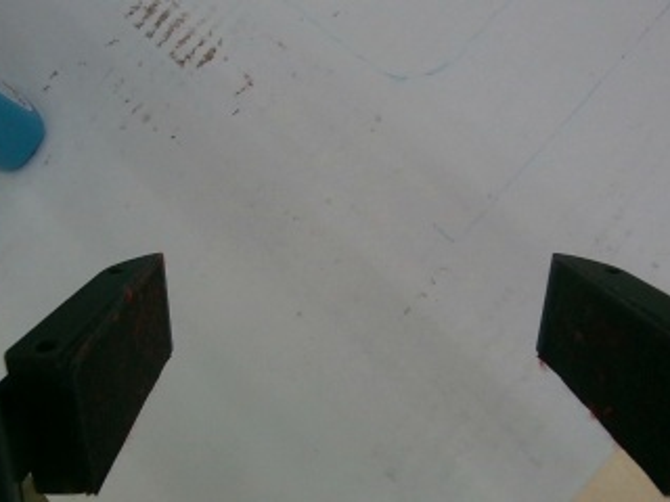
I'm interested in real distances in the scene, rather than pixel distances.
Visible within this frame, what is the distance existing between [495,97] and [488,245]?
0.081 meters

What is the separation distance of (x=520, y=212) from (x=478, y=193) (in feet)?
0.073

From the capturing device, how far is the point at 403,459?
212mm

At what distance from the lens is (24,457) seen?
6.3 centimetres

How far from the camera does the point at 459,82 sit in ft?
0.814

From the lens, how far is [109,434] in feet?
0.233

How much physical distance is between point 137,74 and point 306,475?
238 millimetres

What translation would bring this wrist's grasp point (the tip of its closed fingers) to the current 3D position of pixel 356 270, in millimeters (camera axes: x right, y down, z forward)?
(8, 1, 118)

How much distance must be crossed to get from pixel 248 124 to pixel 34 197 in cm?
12.8

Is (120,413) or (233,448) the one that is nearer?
(120,413)

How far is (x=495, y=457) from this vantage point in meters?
0.211

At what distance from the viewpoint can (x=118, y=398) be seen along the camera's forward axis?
0.074m

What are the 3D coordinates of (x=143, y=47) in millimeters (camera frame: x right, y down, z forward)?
(-114, -121, 262)

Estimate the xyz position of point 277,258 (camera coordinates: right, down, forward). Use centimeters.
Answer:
(-3.0, 0.4, 23.3)

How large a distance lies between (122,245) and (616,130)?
26.4cm

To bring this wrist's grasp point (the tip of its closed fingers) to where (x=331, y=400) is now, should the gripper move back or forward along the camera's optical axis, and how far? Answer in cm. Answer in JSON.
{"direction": "forward", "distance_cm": 10.6}

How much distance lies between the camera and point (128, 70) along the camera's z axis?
0.260 meters

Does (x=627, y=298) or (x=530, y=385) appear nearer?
(x=627, y=298)

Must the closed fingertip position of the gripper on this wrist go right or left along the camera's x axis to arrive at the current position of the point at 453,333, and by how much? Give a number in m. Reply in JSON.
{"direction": "right", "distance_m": 0.054}

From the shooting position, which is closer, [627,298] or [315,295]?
[627,298]

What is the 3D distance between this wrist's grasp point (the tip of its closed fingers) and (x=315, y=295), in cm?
11.8

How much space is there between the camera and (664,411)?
0.232 ft

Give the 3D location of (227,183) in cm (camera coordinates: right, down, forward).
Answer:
(-5.9, -3.7, 24.3)

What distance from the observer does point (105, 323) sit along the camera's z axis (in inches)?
2.77

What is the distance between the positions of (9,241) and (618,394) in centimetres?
28.3
